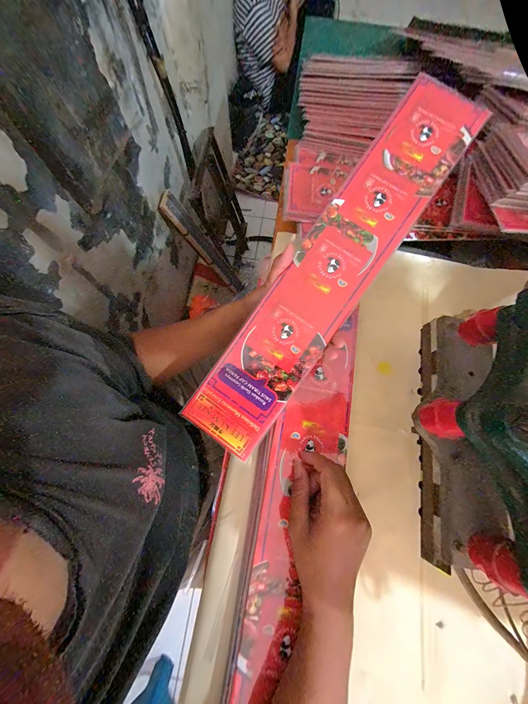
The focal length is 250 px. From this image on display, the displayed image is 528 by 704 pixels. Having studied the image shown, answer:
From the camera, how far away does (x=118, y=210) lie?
647mm

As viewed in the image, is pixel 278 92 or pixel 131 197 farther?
pixel 278 92

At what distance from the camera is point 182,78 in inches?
32.61

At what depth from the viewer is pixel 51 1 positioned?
15.55 inches

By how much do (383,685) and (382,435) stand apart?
28.0cm

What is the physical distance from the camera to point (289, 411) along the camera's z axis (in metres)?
0.35

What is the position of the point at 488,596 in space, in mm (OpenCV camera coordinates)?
(216, 236, 237)

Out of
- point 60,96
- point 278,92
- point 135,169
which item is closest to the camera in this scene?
point 60,96

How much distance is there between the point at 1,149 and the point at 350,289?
1.832 feet

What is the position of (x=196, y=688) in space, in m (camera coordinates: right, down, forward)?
(-0.078, 0.388, 0.283)

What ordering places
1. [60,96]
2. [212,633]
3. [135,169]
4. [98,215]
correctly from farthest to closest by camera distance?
[135,169] → [98,215] → [60,96] → [212,633]

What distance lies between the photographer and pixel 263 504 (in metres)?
0.32

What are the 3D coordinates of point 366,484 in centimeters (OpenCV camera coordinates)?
(14.8, 19.0, 35.3)

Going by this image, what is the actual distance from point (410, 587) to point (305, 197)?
1.971 feet

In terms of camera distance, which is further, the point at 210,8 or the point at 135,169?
the point at 210,8

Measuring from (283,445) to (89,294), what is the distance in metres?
0.57

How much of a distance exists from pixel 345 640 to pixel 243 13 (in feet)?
7.46

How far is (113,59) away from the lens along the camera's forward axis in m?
0.54

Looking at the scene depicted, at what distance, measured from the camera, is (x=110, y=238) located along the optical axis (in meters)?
0.63

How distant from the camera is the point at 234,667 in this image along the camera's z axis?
0.27 meters

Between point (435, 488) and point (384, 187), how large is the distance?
372 mm

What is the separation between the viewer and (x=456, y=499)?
0.24m
